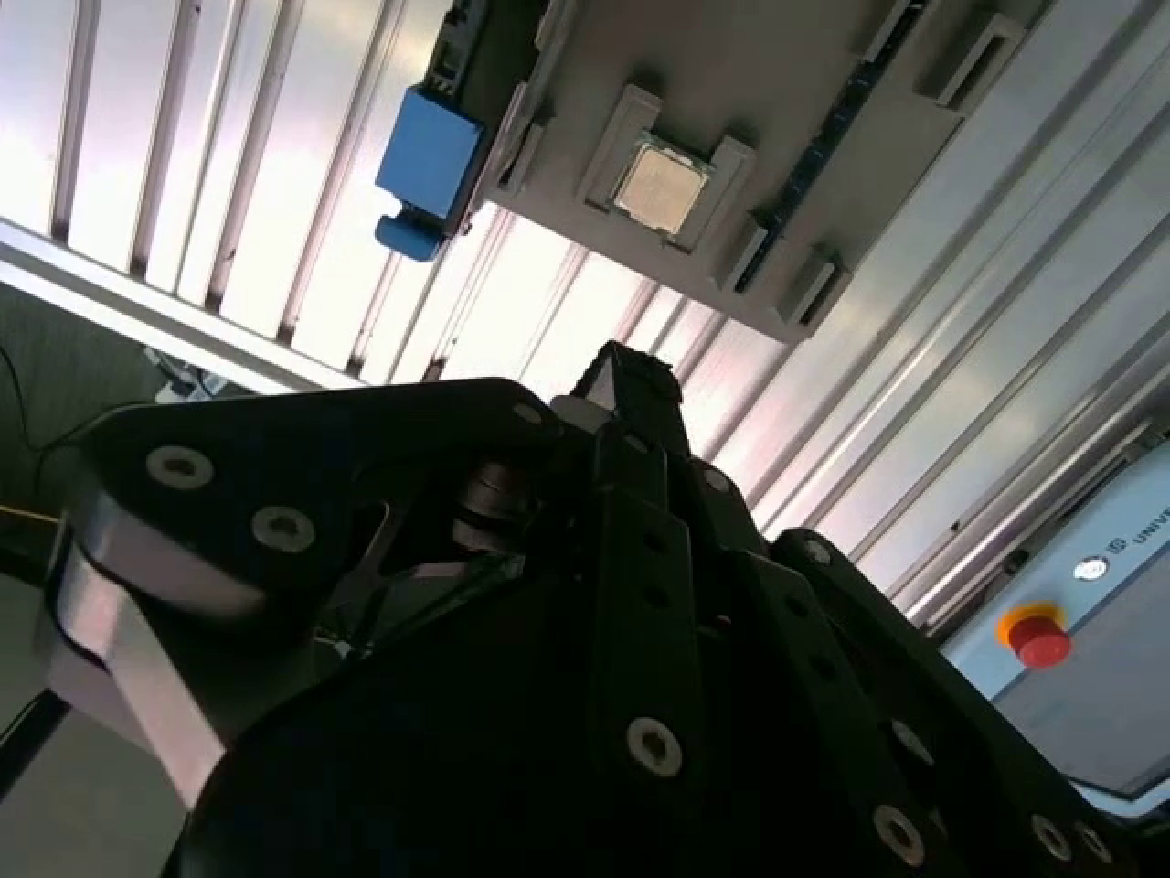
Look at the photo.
(1) If I'm looking through this camera, how far away is the processor chip at [660, 187]? Answer in a sentence.
Solution: The camera is 32.3 cm from the processor chip at [660, 187].
(2) Wider than 5 cm? I mean the processor chip at [660, 187].
Solution: no
